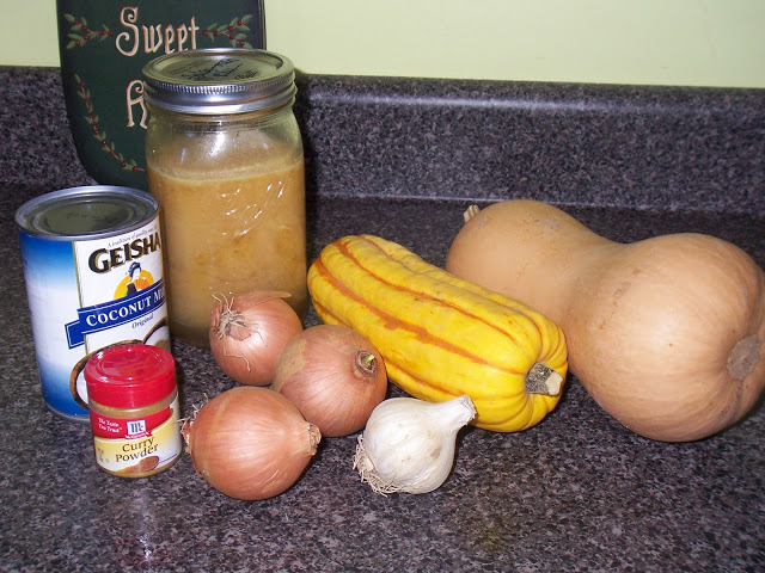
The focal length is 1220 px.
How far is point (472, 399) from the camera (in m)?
0.656
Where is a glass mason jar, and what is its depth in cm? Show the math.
Position in the image: (225, 180)
Endpoints: (208, 343), (220, 49)
Size in pixels = √((220 − 208)² + (343 − 49)²) = 294 px
Physical size ≈ 16.9 cm
Distance = focal length × physical size / size in pixels = 1220 × 16.9 / 294 = 70.1 cm
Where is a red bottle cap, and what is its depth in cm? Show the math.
Position in the image: (130, 376)
Endpoints: (85, 380), (175, 371)
Size in pixels = √((175 − 85)² + (380 − 371)²) = 90 px
Physical size ≈ 4.6 cm
Distance = focal length × physical size / size in pixels = 1220 × 4.6 / 90 = 62.4 cm
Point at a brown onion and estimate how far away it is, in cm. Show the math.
Position in the image: (250, 443)
Endpoints: (183, 436), (316, 449)
Size in pixels = √((316 − 183)² + (449 − 436)²) = 134 px
Physical size ≈ 6.8 cm
Distance = focal length × physical size / size in pixels = 1220 × 6.8 / 134 = 61.9 cm
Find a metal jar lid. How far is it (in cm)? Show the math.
Position in the image: (219, 81)
Endpoints: (144, 82), (294, 79)
Size in pixels = √((294 − 144)² + (82 − 79)²) = 150 px
Physical size ≈ 8.4 cm
Distance = focal length × physical size / size in pixels = 1220 × 8.4 / 150 = 68.3 cm
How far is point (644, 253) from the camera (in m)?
0.675
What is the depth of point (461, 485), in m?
0.650
